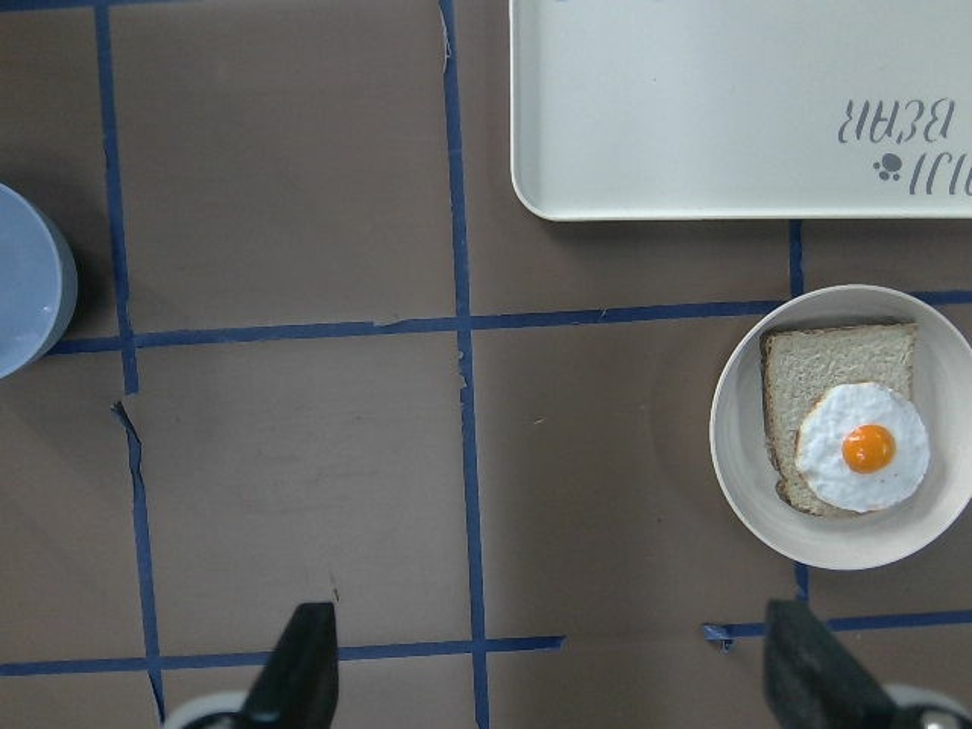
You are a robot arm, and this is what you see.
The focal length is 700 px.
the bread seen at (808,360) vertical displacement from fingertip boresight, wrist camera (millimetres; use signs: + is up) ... 25
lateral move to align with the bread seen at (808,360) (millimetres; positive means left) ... -205
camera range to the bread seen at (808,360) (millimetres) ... 487
